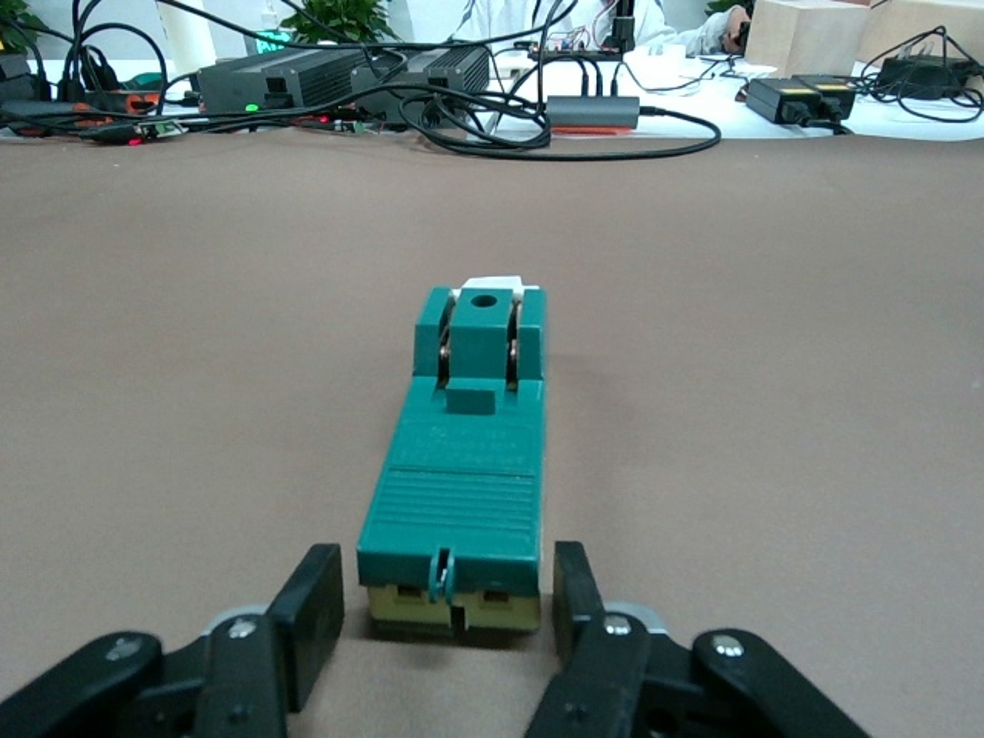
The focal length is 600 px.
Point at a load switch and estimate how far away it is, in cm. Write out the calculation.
Position in the image: (462, 460)
Opposite edges: (387, 451), (544, 456)
Size in pixels = sqrt((544 - 387)^2 + (456 - 451)^2) = 157 px
Physical size: about 4.3 cm
Depth = focal length * physical size / size in pixels = 600 * 4.3 / 157 = 16.4 cm
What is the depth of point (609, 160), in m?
0.502
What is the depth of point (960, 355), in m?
0.249
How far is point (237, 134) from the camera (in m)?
0.615
